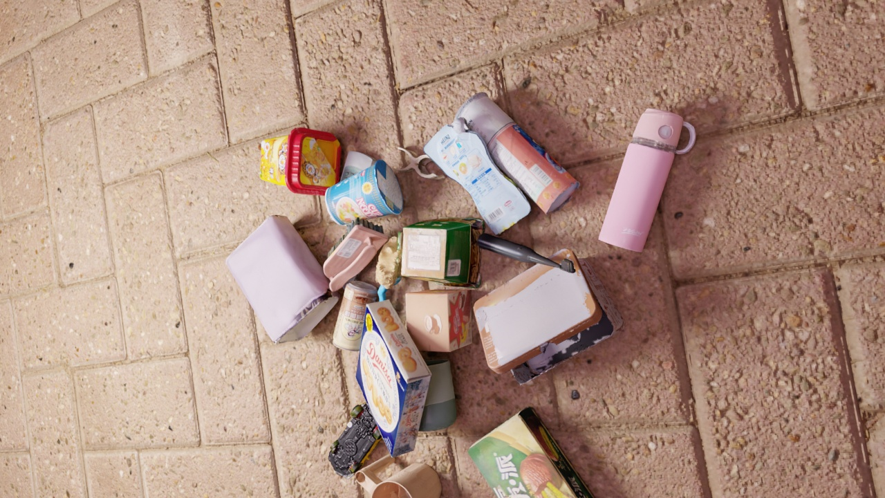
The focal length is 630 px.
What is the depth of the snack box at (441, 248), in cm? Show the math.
Edge pixels: (400, 254), (479, 254)
Actual span parallel to the image plane ≈ 12.9 cm
Apparent span = 479 - 400 = 79 px
Distance = focal length * actual span / apparent span = 630 * 12.9 / 79 = 102.9 cm
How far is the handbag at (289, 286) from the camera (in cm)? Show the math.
Edge pixels: (253, 232), (312, 329)
Actual span parallel to the image plane ≈ 21.2 cm
Apparent span = sqrt((312 - 253)^2 + (329 - 232)^2) = 114 px
Distance = focal length * actual span / apparent span = 630 * 21.2 / 114 = 117.2 cm
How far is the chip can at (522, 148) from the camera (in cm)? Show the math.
Edge pixels: (464, 102), (565, 202)
Actual span parallel to the image plane ≈ 22.2 cm
Apparent span = sqrt((565 - 464)^2 + (202 - 102)^2) = 142 px
Distance = focal length * actual span / apparent span = 630 * 22.2 / 142 = 98.5 cm
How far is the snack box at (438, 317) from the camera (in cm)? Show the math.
Edge pixels: (405, 321), (472, 321)
Actual span parallel to the image plane ≈ 10.9 cm
Apparent span = 472 - 405 = 67 px
Distance = focal length * actual span / apparent span = 630 * 10.9 / 67 = 102.5 cm
